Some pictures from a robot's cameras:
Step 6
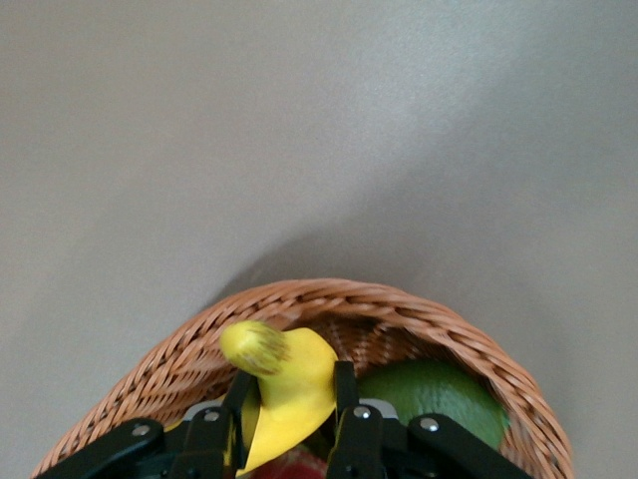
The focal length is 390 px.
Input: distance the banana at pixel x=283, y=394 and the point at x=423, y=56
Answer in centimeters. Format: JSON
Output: {"result_cm": 20.8}
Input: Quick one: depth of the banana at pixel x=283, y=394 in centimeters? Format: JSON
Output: {"result_cm": 14.9}
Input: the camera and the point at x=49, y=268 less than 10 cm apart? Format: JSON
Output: {"result": false}
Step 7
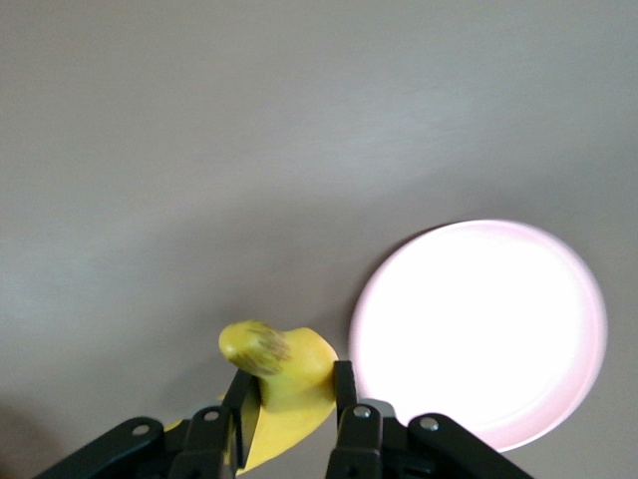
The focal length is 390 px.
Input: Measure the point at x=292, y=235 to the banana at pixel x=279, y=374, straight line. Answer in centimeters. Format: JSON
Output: {"result_cm": 19.1}
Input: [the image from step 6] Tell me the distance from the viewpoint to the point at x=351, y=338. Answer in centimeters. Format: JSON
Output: {"result_cm": 23.4}
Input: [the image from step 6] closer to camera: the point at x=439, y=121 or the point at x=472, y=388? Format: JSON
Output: {"result": "point at x=472, y=388"}
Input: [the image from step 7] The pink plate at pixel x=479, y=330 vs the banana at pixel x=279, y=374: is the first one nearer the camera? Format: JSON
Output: {"result": false}
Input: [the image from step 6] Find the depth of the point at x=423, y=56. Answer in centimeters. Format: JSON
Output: {"result_cm": 23.5}
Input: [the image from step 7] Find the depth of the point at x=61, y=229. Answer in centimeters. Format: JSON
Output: {"result_cm": 32.6}
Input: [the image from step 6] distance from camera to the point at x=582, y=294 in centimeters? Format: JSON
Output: {"result_cm": 24.2}
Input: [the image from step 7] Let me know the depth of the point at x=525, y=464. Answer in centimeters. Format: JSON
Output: {"result_cm": 35.1}
